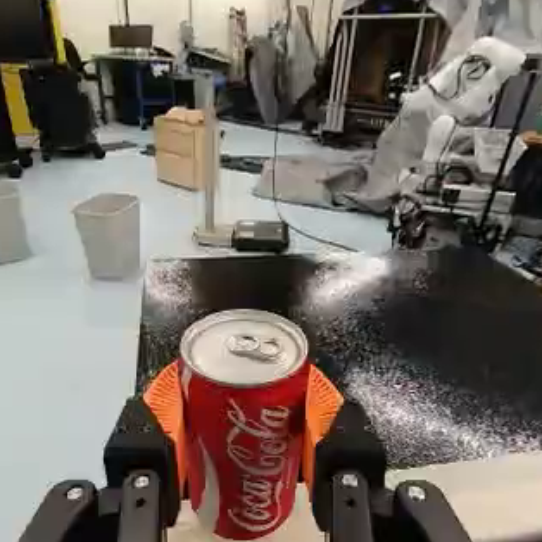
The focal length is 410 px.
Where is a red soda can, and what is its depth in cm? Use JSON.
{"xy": [247, 451], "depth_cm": 18.5}
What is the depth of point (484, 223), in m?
2.17
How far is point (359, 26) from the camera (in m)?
4.40
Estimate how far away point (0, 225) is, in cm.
217.1
